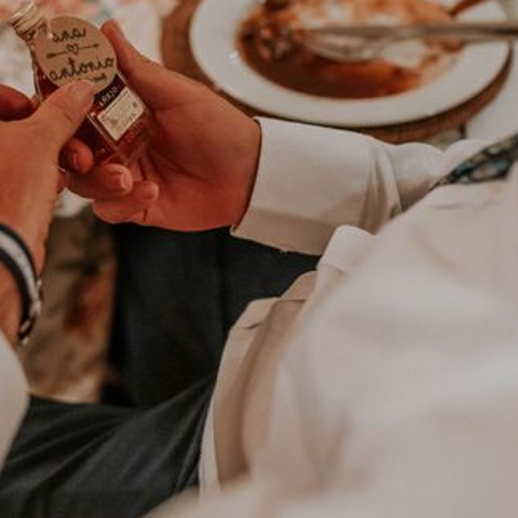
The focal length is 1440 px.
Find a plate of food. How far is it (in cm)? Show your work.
Position in the image: (337, 2)
Edges: (190, 31), (506, 43)
Size in pixels = sqrt((506 - 190)^2 + (43 - 31)^2) = 316 px
Physical size ≈ 28.2 cm
Distance from the camera = focal length * physical size / size in pixels = 1440 * 28.2 / 316 = 128.5 cm
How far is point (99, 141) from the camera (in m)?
1.080
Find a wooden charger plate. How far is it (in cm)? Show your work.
Position in the image: (391, 134)
Edges: (161, 39), (474, 115)
Size in pixels = sqrt((474 - 161)^2 + (115 - 39)^2) = 322 px
Physical size ≈ 28.3 cm
Distance from the camera = focal length * physical size / size in pixels = 1440 * 28.3 / 322 = 126.6 cm
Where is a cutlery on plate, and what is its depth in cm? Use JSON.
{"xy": [388, 37], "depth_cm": 125.3}
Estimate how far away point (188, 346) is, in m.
1.382
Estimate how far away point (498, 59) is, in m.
1.226
